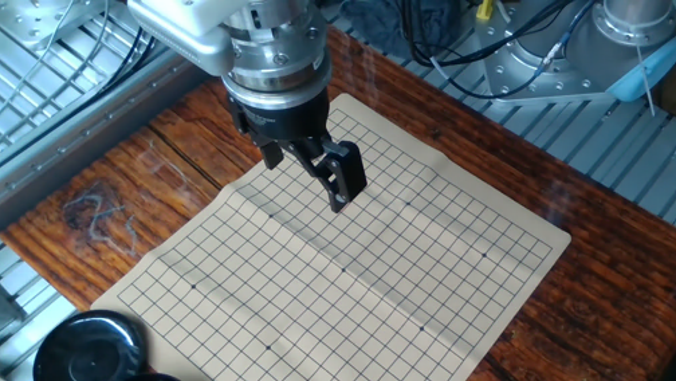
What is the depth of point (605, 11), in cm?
82.8
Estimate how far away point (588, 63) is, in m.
0.91
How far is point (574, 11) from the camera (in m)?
0.90
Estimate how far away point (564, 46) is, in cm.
92.8
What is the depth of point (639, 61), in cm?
85.1
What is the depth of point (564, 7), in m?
0.90
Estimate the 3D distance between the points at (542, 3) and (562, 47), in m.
0.07
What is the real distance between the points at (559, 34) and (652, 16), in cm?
15.7
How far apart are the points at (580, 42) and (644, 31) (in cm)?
10.6
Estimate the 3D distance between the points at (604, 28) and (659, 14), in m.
0.07
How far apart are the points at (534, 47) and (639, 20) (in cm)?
21.2
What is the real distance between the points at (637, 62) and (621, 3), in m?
0.09
